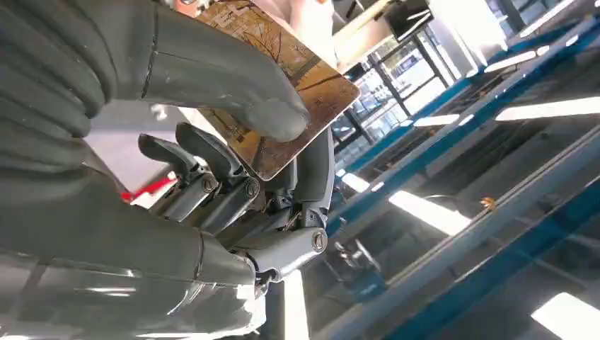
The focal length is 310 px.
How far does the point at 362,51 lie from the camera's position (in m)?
2.817

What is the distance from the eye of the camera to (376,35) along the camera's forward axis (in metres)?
2.794

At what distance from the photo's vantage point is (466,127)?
392.9 cm
